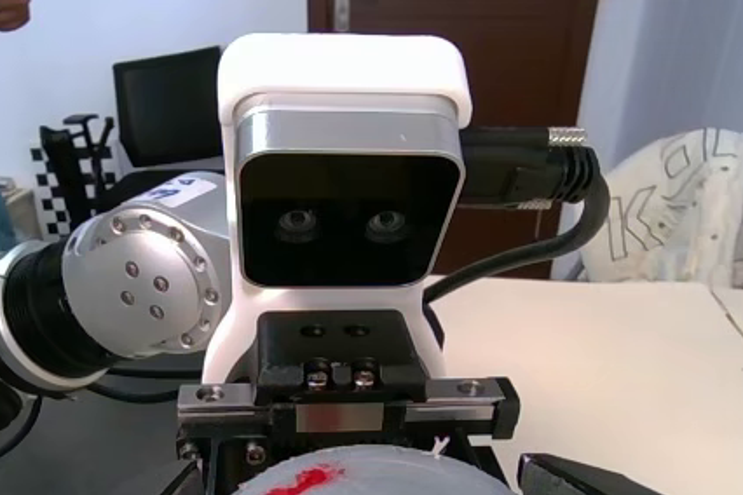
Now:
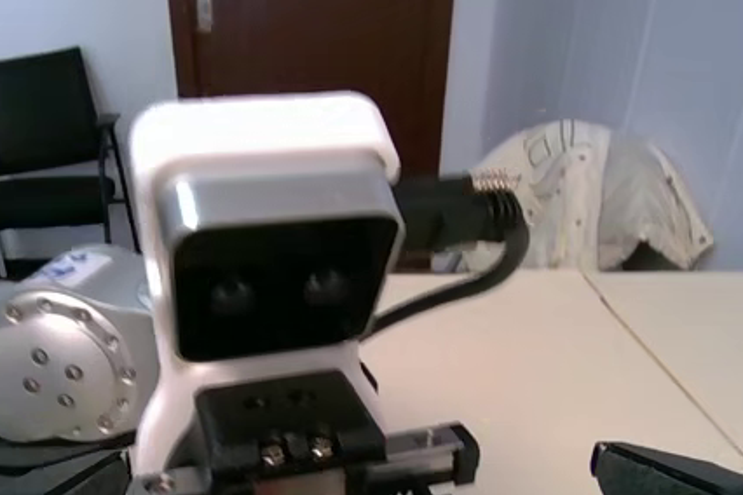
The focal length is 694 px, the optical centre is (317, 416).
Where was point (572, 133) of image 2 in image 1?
[716, 142]
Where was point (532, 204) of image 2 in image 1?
[664, 216]
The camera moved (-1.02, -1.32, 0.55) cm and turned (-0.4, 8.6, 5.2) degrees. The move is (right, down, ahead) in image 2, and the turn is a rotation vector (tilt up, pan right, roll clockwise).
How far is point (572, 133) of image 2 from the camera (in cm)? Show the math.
Match in image 1: (716, 142)
Lens distortion: small
With the camera's turn undone = (716, 142) rotated by (0.4, -8.6, -5.2) degrees = (564, 127)
Parallax in x = 564 - 572 = -8 px, too small to triangulate
Estimated depth: about 115.4 cm
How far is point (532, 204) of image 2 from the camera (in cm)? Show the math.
Match in image 1: (664, 216)
Lens distortion: small
With the camera's turn undone = (664, 216) rotated by (0.4, -8.6, -5.2) degrees = (525, 198)
Parallax in x = 525 - 532 = -7 px, too small to triangulate
Estimated depth: about 123.5 cm
